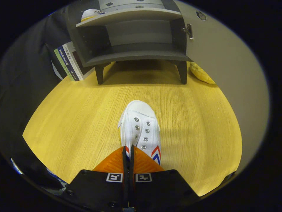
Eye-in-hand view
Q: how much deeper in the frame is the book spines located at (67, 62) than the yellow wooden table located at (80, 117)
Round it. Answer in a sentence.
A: The difference in camera distance, the book spines located at (67, 62) minus the yellow wooden table located at (80, 117), is 0.05 m.
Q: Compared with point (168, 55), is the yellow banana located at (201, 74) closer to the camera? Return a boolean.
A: False
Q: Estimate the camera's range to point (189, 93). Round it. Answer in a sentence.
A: The distance between the lens and point (189, 93) is 0.28 m.
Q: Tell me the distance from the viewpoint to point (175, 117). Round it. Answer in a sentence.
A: The scene depth at point (175, 117) is 0.22 m.
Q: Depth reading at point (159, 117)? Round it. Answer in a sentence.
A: Seen from the camera, point (159, 117) lies at a depth of 0.23 m.
